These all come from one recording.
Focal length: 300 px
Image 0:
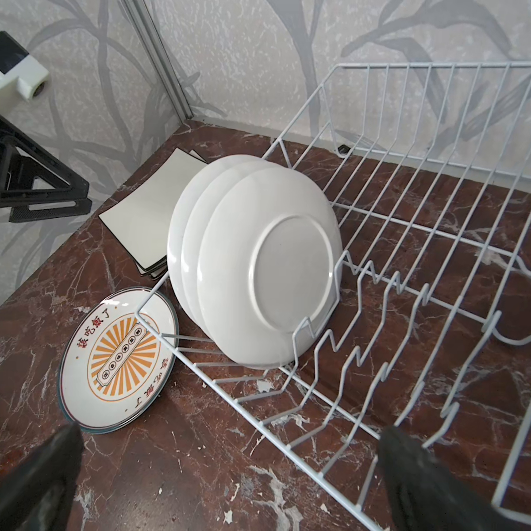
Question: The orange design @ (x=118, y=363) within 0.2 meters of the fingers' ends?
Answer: No

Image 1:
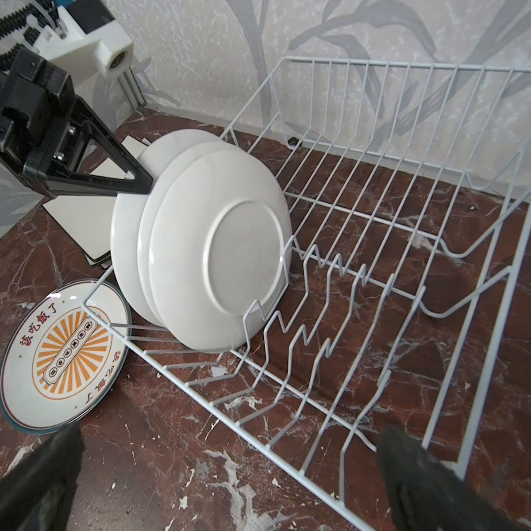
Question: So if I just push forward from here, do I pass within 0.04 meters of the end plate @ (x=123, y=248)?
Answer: No

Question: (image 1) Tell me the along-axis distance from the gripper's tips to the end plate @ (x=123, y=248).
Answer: Approximately 0.191 meters.

